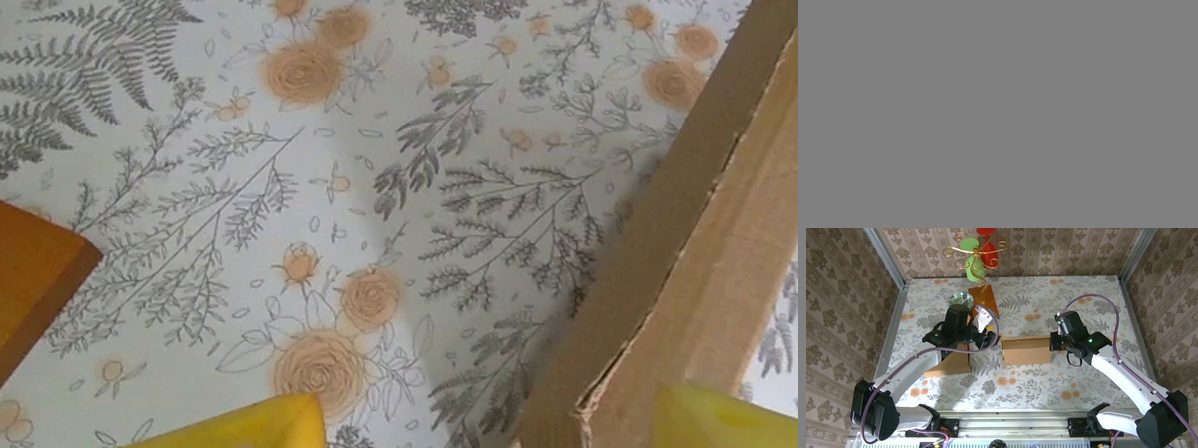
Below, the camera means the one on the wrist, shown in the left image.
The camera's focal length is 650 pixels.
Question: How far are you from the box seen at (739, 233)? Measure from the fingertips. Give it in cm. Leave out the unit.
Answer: 11.0

